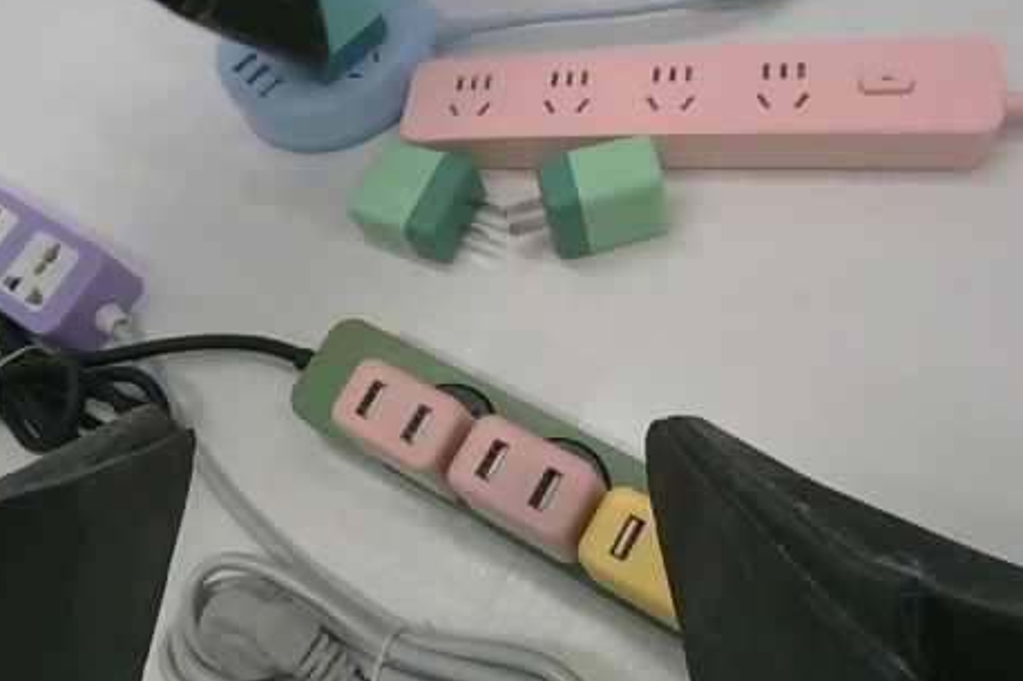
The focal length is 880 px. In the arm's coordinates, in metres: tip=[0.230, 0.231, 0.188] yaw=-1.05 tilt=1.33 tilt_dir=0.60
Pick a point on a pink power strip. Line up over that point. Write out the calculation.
Pink power strip: at (861, 106)
Where the gripper would land: (550, 567)
Offset right in the image ≈ 0.122 m
Offset up in the image ≈ 0.164 m
Image right, in the arm's axes = (cos(yaw), sin(yaw)) = (cos(-1.05), sin(-1.05)) = (0.498, -0.867)
Image up, in the arm's axes = (-sin(yaw), cos(yaw)) = (0.867, 0.498)
Move = offset right × image right + offset up × image up = 0.122 × (0.498, -0.867) + 0.164 × (0.867, 0.498) = (0.203, -0.024) m
Target = tip + move = (0.230, 0.231) + (0.203, -0.024) = (0.433, 0.207) m
Length of the move = √(0.203² + (-0.024)²) = 0.204 m
Lined up before moving (within 0.02 m)? 0.204 ≥ 0.02, so no
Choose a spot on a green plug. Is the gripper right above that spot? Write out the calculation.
Green plug: at (418, 197)
Where the gripper would land: (550, 567)
Offset right in the image ≈ -0.049 m
Offset up in the image ≈ 0.155 m
Image right, in the arm's axes = (cos(yaw), sin(yaw)) = (cos(-1.05), sin(-1.05)) = (0.498, -0.867)
Image up, in the arm's axes = (-sin(yaw), cos(yaw)) = (0.867, 0.498)
Move = offset right × image right + offset up × image up = -0.049 × (0.498, -0.867) + 0.155 × (0.867, 0.498) = (0.110, 0.120) m
Target = tip + move = (0.230, 0.231) + (0.110, 0.120) = (0.340, 0.351) m
Length of the move = √(0.110² + 0.120²) = 0.163 m
Lined up (within 0.02 m)? 0.163 ≥ 0.02, so no
